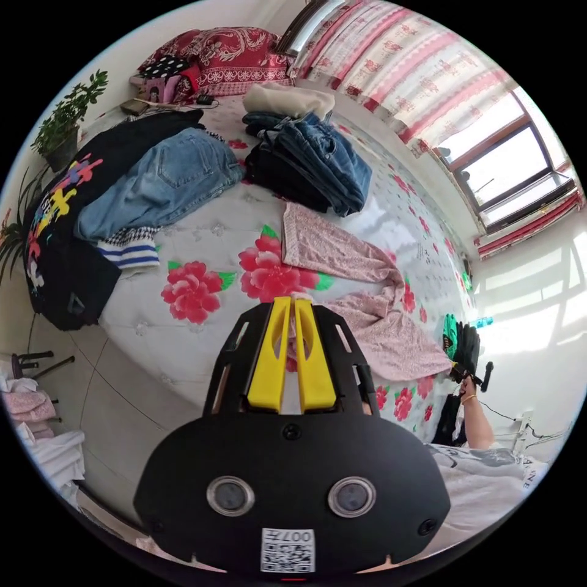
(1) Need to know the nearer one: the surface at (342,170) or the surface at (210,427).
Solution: The surface at (210,427) is the nearer one.
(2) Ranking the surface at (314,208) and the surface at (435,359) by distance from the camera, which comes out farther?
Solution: The surface at (435,359) is farther.
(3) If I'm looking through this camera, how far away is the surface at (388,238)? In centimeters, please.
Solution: Estimated at 72.0 centimetres.
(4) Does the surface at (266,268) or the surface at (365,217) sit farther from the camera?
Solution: The surface at (365,217) is further away.
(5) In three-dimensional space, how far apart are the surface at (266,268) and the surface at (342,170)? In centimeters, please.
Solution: I get 37.2 centimetres.
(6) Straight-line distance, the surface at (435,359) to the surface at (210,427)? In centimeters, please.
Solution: I'd say 95.3 centimetres.
